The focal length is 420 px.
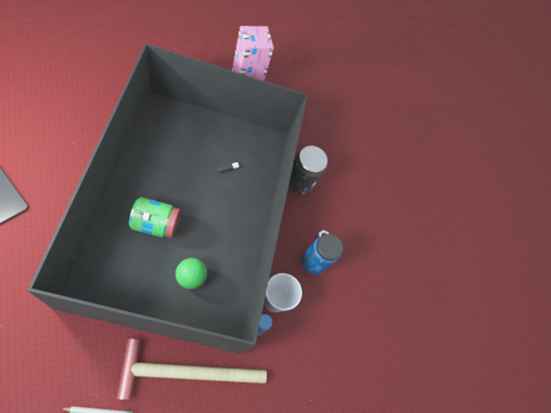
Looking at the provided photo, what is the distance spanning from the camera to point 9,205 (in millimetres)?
911

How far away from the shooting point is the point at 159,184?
1.01 meters

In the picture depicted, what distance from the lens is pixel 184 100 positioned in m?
1.12

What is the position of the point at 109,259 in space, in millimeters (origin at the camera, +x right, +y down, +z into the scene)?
(-365, 116, 917)

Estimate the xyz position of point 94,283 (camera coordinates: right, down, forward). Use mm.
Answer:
(-387, 164, 889)

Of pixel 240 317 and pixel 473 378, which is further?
pixel 473 378

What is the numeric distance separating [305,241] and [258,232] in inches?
4.76

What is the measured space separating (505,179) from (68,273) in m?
1.24

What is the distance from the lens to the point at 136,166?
102.1 cm

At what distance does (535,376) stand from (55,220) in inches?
47.45

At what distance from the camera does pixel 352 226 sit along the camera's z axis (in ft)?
3.58

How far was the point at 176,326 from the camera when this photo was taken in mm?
734

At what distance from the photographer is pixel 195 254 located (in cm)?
96.4

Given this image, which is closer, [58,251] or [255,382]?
[58,251]

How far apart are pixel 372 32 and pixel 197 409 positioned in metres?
1.26

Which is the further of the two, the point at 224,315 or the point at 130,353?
the point at 224,315

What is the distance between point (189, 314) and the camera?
0.91 m
